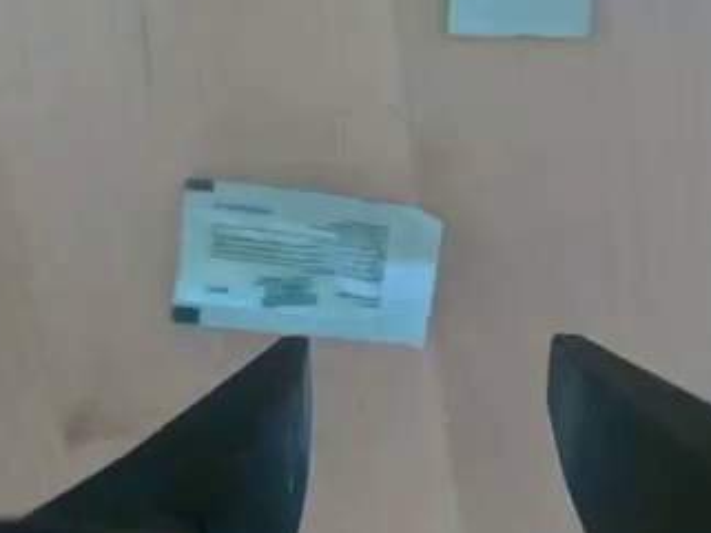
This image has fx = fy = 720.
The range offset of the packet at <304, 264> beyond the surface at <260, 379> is 8.9 centimeters.
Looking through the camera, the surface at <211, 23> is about 16.5 centimeters away.
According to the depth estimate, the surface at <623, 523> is 8.3 centimeters from the camera.
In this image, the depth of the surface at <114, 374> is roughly 17.6 centimeters.
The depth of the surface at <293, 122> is 17.0 centimeters.
